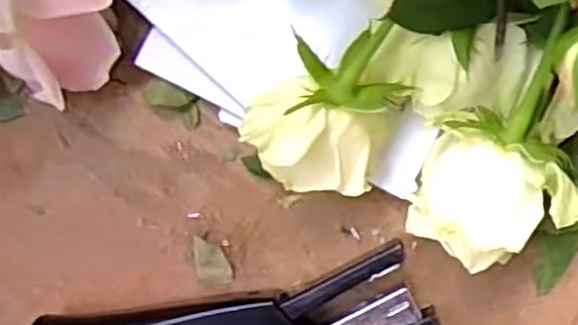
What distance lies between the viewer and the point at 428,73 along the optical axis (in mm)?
263

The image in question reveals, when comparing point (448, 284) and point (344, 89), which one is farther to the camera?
point (448, 284)

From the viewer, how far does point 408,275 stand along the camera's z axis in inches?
12.00

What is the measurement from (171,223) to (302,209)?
2.09 inches

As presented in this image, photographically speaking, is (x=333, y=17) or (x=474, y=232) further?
(x=333, y=17)

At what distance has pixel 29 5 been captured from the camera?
27.1 centimetres

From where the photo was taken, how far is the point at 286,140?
0.254m

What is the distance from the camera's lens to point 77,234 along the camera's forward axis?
32.1cm

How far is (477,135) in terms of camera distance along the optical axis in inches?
9.88

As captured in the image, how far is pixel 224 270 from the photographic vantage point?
31.2cm

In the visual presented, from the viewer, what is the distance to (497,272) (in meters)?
0.301

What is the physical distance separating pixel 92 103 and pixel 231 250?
8.1cm

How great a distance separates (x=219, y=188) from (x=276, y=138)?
0.220ft

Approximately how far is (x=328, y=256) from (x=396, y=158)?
0.051 m

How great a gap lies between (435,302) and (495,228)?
0.215 feet

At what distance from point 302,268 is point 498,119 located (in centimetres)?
10.1

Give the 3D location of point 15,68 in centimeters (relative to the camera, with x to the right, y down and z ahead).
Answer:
(-9.7, -3.4, 29.2)

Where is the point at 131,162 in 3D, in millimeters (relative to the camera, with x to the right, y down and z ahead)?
(-62, 0, 318)

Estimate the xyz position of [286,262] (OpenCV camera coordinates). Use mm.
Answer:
(0, 41, 311)

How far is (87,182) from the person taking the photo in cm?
31.9
